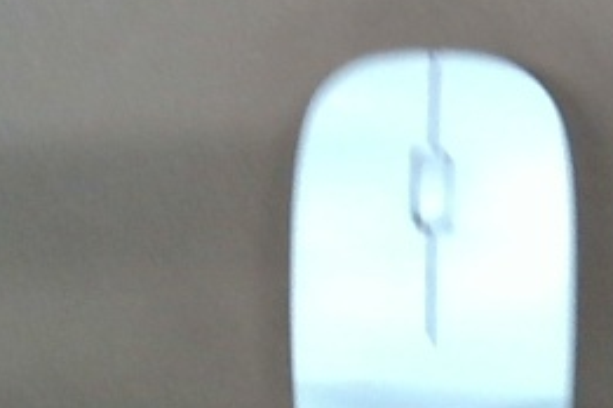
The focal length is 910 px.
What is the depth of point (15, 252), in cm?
21.0
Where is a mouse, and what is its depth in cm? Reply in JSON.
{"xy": [430, 308], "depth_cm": 18.5}
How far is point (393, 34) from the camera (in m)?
0.198
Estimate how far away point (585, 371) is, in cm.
20.7
